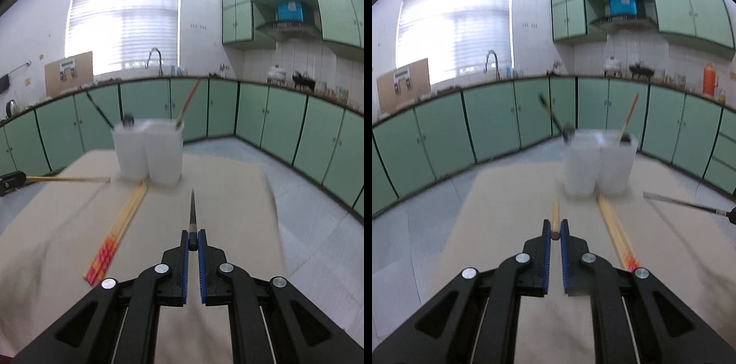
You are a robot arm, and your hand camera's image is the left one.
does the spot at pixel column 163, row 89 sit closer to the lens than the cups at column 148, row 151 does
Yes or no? No
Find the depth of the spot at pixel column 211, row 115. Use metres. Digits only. 1.903
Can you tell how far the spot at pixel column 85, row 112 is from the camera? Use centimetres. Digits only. 133.7
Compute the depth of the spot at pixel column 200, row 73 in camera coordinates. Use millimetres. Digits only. 2078
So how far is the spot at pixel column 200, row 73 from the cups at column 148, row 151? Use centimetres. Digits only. 230.2
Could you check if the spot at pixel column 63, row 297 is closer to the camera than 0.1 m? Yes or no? No
